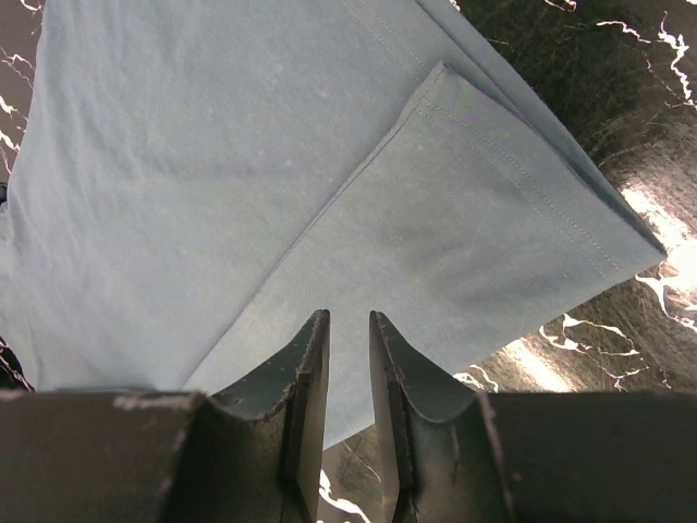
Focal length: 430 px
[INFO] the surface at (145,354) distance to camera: 40 cm.
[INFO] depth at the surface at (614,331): 19 cm.
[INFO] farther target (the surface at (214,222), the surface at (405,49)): The surface at (214,222).
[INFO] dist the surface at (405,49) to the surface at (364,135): 4 cm.
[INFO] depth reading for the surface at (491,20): 18 cm.
